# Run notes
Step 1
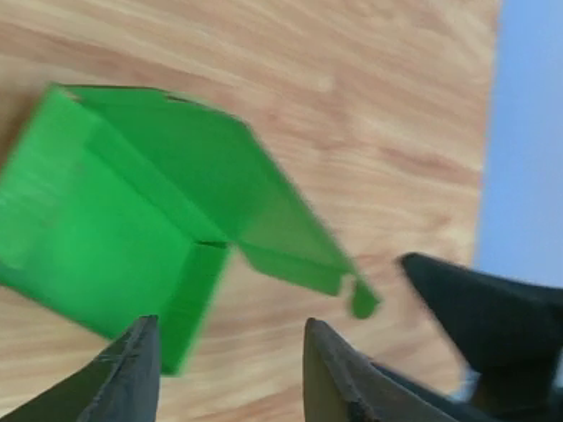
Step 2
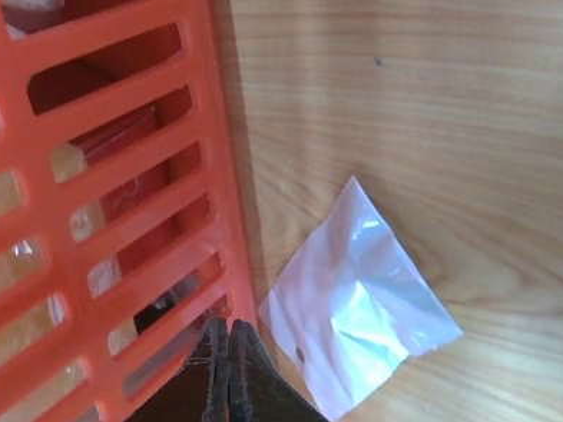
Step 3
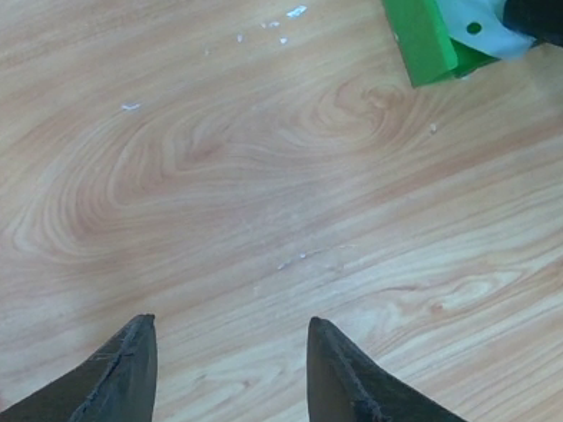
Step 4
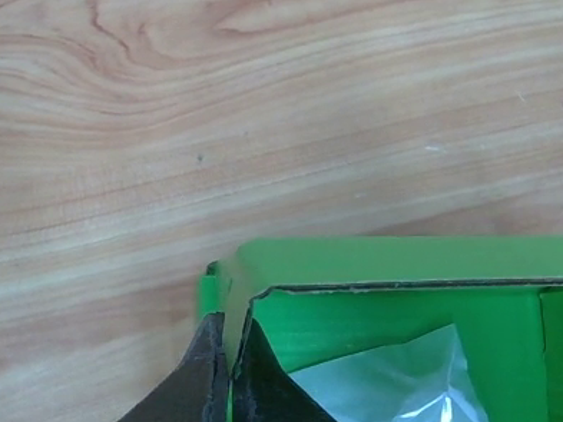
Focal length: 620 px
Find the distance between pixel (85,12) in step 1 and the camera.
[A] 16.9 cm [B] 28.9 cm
B
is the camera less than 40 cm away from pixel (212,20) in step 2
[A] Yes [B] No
A
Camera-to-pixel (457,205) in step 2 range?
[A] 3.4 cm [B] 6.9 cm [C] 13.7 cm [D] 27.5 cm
C
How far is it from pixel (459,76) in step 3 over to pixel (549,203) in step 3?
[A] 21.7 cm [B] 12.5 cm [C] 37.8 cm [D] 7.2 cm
D
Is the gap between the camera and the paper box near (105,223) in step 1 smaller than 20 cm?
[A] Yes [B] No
B
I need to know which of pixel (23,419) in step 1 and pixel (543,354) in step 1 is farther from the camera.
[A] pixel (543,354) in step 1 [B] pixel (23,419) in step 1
A
